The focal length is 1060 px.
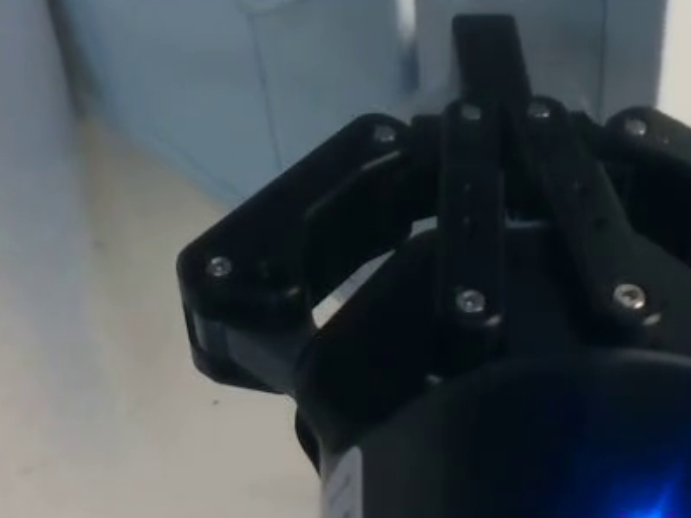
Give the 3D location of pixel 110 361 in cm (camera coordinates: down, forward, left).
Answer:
(6.2, 64.5, 14.2)

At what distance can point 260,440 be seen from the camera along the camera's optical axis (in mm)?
777

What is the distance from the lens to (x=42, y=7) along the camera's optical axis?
506mm

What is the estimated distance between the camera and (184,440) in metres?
0.723

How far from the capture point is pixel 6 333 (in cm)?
58.5

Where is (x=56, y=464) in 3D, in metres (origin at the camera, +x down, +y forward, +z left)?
(0.126, 0.659, 0.177)

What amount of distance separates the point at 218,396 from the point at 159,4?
1.207ft

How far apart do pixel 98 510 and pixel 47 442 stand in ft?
0.267

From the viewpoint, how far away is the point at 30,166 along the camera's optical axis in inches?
21.43

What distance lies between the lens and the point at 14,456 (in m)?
0.633

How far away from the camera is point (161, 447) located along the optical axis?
71.2 cm

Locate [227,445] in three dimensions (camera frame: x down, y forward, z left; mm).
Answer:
(132, 756, 83)

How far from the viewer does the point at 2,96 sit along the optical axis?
1.691ft

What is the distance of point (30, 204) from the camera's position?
1.822 ft

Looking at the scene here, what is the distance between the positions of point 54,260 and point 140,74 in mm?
155
